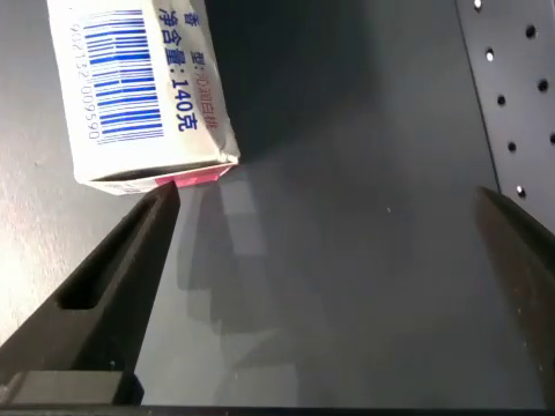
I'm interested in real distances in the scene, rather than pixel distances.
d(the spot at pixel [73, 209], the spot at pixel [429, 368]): 0.190 m
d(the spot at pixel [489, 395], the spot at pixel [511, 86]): 0.166 m
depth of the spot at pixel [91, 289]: 0.087 m
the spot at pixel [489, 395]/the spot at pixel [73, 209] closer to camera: The spot at pixel [73, 209]
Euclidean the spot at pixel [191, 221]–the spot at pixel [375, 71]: 0.120 m
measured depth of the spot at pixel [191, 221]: 0.174 m
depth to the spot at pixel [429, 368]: 0.197 m
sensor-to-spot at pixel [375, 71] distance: 0.193 m
